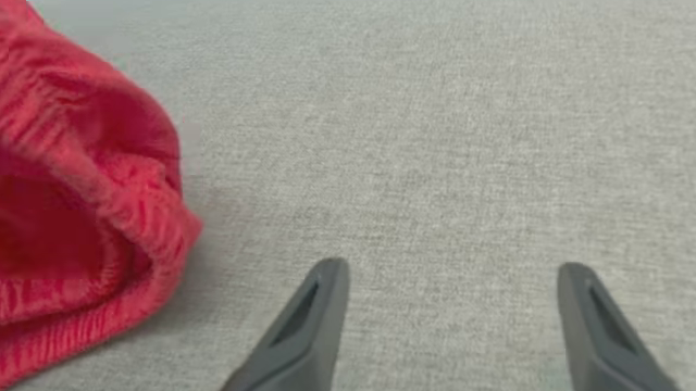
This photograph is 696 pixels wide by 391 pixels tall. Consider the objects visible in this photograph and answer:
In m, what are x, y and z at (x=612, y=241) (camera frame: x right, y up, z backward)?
(0.072, -0.012, -0.134)

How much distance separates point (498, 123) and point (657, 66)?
73 mm

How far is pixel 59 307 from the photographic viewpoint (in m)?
0.15

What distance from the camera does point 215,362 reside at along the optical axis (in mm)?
138

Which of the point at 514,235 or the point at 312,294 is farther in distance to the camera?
the point at 514,235

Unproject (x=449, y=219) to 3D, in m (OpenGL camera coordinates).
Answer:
(0.030, -0.007, -0.155)

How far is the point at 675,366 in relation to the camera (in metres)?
0.10

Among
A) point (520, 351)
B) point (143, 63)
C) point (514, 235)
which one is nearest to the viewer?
point (520, 351)

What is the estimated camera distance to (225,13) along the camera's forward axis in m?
0.34

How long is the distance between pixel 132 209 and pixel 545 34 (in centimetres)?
18.9

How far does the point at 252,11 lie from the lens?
0.33 metres

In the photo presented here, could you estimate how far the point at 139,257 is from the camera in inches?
5.94

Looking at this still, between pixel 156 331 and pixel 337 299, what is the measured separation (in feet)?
0.24

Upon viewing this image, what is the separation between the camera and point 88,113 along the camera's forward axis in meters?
0.14

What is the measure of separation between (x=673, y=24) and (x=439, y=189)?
0.15m

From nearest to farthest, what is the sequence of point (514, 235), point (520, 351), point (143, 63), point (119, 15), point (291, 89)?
point (520, 351)
point (514, 235)
point (291, 89)
point (143, 63)
point (119, 15)

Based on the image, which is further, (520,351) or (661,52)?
(661,52)

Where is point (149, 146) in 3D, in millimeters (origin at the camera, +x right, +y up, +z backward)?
(-50, 12, -151)

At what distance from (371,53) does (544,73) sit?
8.1 cm

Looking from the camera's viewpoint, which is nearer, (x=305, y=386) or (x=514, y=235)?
(x=305, y=386)

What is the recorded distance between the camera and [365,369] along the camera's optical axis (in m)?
0.12

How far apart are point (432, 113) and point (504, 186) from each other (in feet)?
0.17

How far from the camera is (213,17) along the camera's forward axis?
337mm
